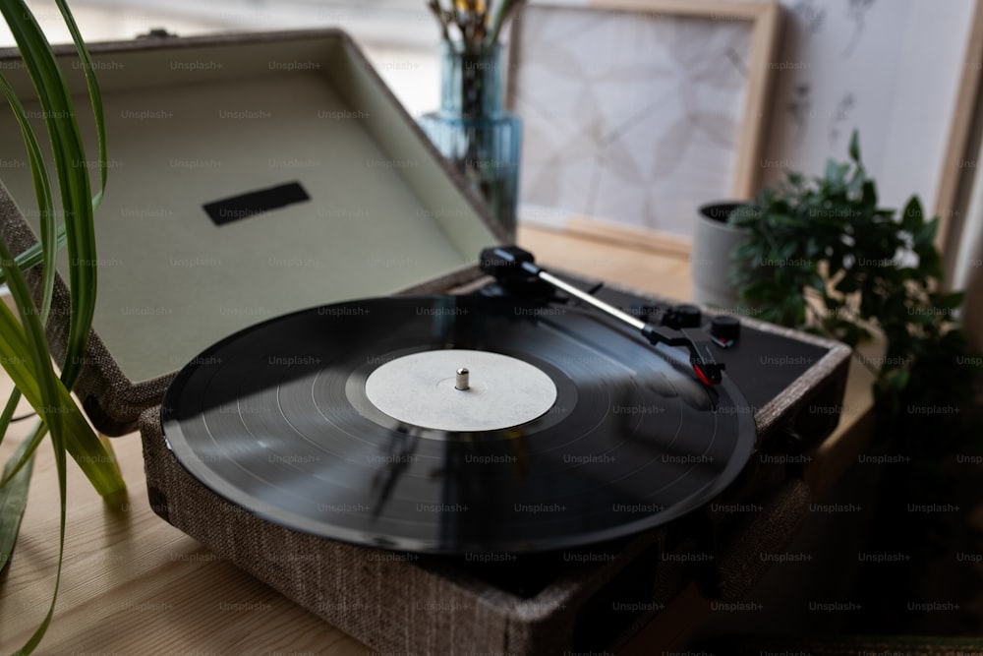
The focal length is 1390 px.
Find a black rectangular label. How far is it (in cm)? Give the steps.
Pixel: (255, 203)
Edges: (208, 214), (305, 191)
Size in the image = sqrt((305 - 208)**2 + (214 - 191)**2) = 100 px
Physical size ~ 6.4 cm
Distance = focal length * physical size / size in the image = 1390 * 6.4 / 100 = 89.0 cm
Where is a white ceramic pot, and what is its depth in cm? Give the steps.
Pixel: (715, 256)
Edges: (713, 306), (717, 203)
Size in the image = sqrt((717 - 713)**2 + (306 - 203)**2) = 103 px
Physical size ~ 7.6 cm
Distance = focal length * physical size / size in the image = 1390 * 7.6 / 103 = 102.6 cm
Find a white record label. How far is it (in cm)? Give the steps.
Pixel: (456, 406)
Edges: (366, 387), (554, 394)
Size in the image = sqrt((554 - 366)**2 + (394 - 387)**2) = 188 px
Physical size ~ 10.0 cm
Distance = focal length * physical size / size in the image = 1390 * 10.0 / 188 = 73.9 cm
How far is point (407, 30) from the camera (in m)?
1.458
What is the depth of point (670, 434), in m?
0.695
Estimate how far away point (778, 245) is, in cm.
96.4
